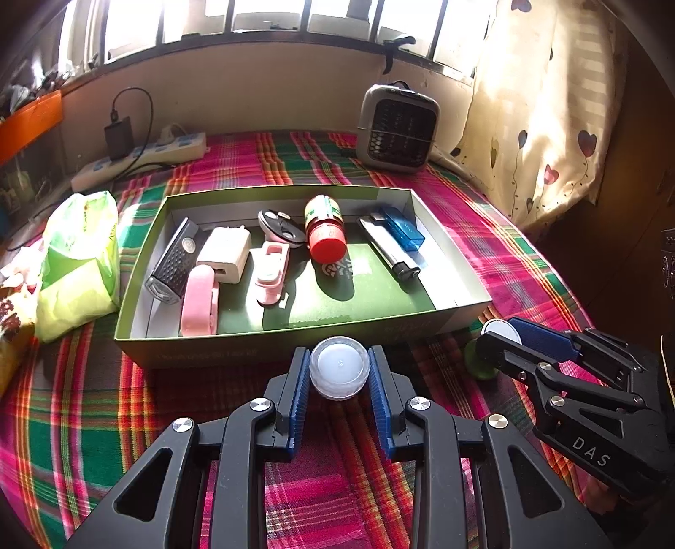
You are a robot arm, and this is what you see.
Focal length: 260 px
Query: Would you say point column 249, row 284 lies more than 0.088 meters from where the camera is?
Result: yes
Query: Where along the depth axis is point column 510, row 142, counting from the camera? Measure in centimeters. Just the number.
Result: 40.0
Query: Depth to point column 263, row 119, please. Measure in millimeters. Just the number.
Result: 419
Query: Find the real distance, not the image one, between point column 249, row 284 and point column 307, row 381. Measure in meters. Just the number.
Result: 0.102
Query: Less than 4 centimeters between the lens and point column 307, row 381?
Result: no
